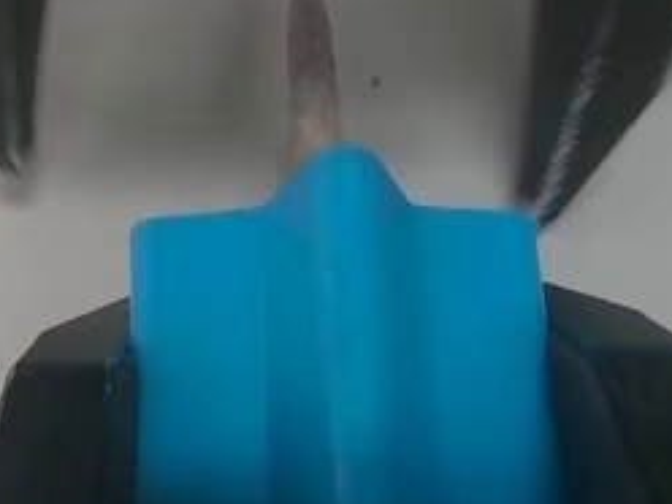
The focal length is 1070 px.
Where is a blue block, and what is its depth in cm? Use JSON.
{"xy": [345, 418], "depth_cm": 6.9}
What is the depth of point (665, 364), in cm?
7.2
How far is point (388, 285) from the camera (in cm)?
7.5
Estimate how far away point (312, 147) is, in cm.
10.8
